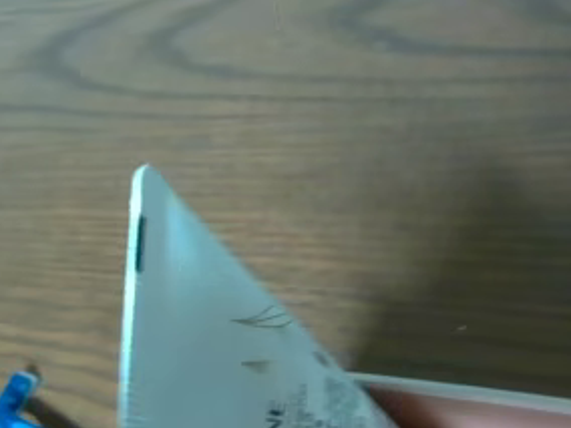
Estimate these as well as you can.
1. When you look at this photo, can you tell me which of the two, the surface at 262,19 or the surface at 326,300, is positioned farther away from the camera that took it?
The surface at 262,19
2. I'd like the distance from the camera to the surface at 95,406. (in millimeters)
306 millimetres
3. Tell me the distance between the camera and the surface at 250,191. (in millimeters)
334 millimetres
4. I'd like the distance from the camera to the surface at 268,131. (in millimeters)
347 millimetres
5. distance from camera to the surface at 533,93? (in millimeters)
315 millimetres
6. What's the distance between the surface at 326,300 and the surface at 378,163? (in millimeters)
71 millimetres
